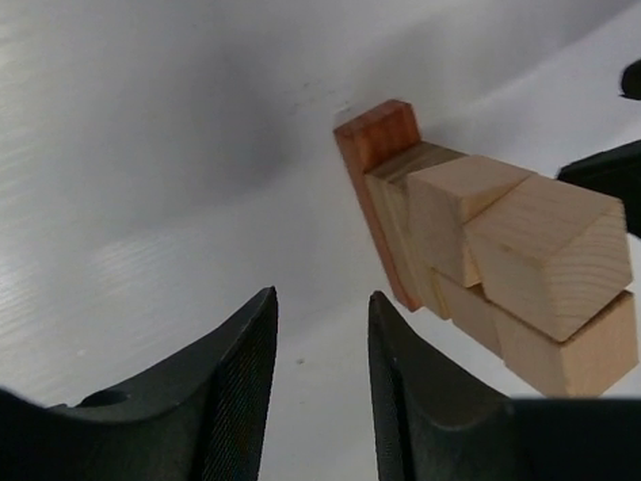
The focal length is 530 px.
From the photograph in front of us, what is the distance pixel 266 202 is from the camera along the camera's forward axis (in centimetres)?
20.4

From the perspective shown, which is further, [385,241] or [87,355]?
[385,241]

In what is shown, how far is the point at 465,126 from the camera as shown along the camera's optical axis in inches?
9.14

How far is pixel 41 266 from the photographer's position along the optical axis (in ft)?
0.58

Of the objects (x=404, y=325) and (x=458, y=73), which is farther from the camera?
(x=458, y=73)

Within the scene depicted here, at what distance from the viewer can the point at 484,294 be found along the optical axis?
6.61 inches

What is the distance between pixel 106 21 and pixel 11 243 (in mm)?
76

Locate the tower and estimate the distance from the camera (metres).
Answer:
[492, 244], 0.144 metres

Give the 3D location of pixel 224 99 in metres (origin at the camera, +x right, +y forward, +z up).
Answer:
(-0.033, 0.184, 0.049)

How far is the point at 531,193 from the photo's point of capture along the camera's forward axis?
0.15 m

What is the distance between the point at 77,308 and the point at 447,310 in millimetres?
134

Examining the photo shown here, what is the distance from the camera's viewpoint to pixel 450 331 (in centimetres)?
27.1

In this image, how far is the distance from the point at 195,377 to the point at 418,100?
0.17m

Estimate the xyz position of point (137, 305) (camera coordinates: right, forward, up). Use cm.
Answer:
(-6.7, 19.7, -2.4)

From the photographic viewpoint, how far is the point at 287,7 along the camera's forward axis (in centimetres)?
18.3

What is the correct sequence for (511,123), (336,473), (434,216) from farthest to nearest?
(336,473) > (511,123) > (434,216)

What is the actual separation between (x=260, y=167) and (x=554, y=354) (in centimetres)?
11.8

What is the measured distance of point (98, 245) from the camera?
18.3cm
